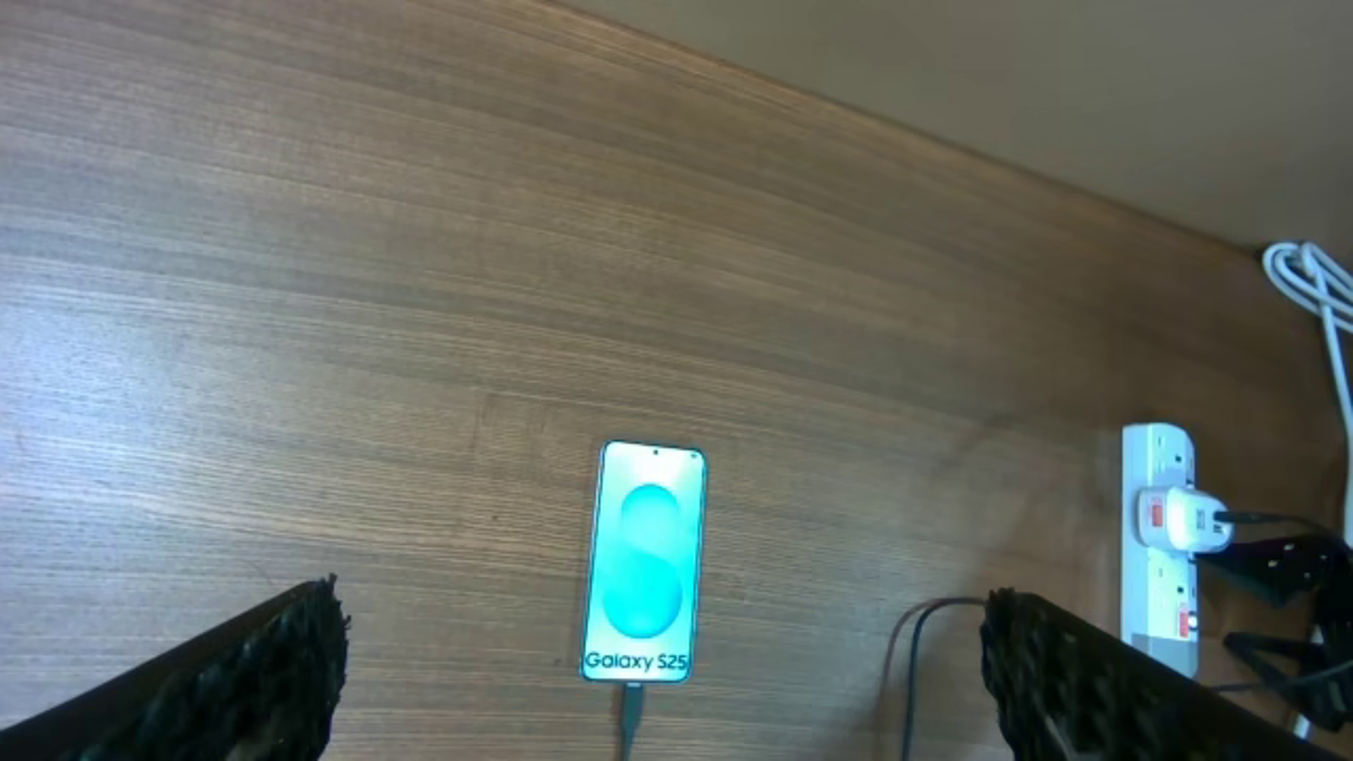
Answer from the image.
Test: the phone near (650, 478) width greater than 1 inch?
Yep
